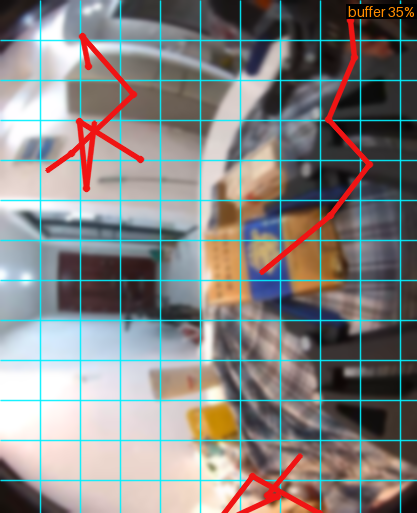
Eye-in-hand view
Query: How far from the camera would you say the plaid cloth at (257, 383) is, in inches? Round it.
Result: 12 inches
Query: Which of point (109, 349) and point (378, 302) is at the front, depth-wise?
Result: point (378, 302)
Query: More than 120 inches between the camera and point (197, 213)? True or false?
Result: false
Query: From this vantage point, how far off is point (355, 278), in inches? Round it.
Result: 8 inches
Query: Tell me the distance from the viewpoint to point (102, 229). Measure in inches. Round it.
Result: 89 inches
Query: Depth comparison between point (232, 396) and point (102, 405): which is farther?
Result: point (102, 405)
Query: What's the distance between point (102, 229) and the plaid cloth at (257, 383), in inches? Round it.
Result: 102 inches
